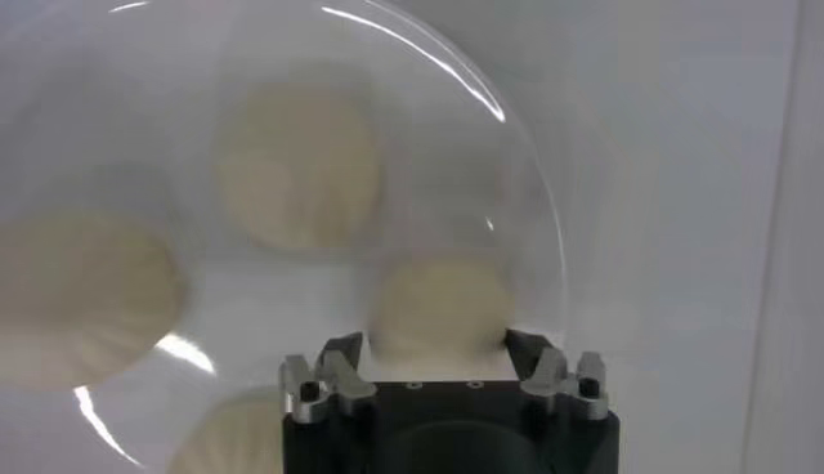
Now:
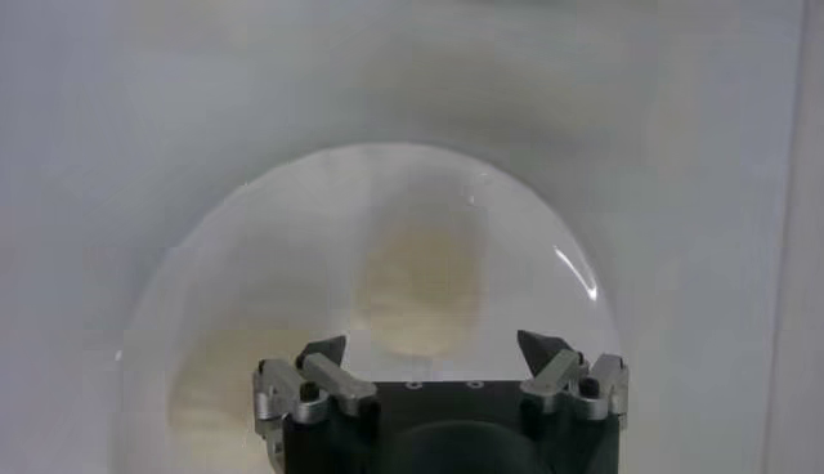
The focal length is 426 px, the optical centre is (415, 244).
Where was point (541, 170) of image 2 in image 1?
[468, 24]
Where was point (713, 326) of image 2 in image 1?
[694, 230]
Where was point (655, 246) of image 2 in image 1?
[621, 128]
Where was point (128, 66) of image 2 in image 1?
out of view
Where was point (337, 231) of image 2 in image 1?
[186, 90]
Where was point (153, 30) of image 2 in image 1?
out of view
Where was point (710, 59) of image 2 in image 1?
out of view
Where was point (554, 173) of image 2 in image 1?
[486, 28]
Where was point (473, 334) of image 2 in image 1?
[378, 230]
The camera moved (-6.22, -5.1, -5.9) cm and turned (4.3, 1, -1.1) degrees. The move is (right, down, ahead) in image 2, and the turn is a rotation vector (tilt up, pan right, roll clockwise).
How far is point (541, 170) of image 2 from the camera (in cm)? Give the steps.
Match in image 1: (468, 24)
Lens distortion: small
Corrected for the turn = (468, 24) rotated by (-4.3, -1, 1.1) degrees = (463, 64)
Parallax in y = 64 − 170 = -106 px
Pixels from centre = 64 − 244 = -180 px
Depth = (focal length × move down − pixels from centre × move ahead) ÷ parallax = (426 × (-5.1) − (-180) × (-5.9)) ÷ (-106) = (-2172.6 − 1062) ÷ (-106) = -3234.6 ÷ (-106) = 30.5 cm
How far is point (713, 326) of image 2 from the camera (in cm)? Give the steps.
Match in image 1: (694, 230)
Lens distortion: small
Corrected for the turn = (694, 230) rotated by (-4.3, -1, 1.1) degrees = (684, 267)
Parallax in y = 267 − 326 = -59 px
Pixels from centre = 267 − 244 = 23 px
Depth = (focal length × move down − pixels from centre × move ahead) ÷ parallax = (426 × (-5.1) − 23 × (-5.9)) ÷ (-59) = (-2172.6 − (-135.7)) ÷ (-59) = -2036.9 ÷ (-59) = 34.5 cm
